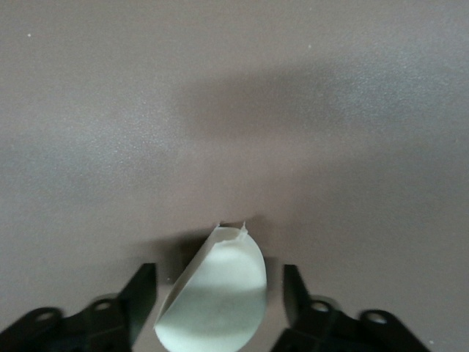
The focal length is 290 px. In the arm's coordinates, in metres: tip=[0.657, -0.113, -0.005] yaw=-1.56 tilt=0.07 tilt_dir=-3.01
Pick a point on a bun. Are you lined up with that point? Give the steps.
Bun: pixel (216, 294)
Spot straight below the gripper: (218, 286)
Offset right in the image ≈ 0.000 m
Offset up in the image ≈ 0.012 m (as if seen from straight overhead; perspective puts the point's pixel below the landing spot)
Image right, in the arm's axes = (cos(yaw), sin(yaw)) = (cos(-1.56), sin(-1.56)) = (0.011, -1.000)
Image up, in the arm's axes = (-sin(yaw), cos(yaw)) = (1.000, 0.011)
Move = offset right × image right + offset up × image up = 0.000 × (0.011, -1.000) + 0.012 × (1.000, 0.011) = (0.012, 0.000) m
Goal = tip + move = (0.657, -0.113) + (0.012, 0.000) = (0.669, -0.113) m
Distance to move = √(0.012² + 0.000²) = 0.012 m
Lined up (within 0.02 m)? 0.012 < 0.02, so yes
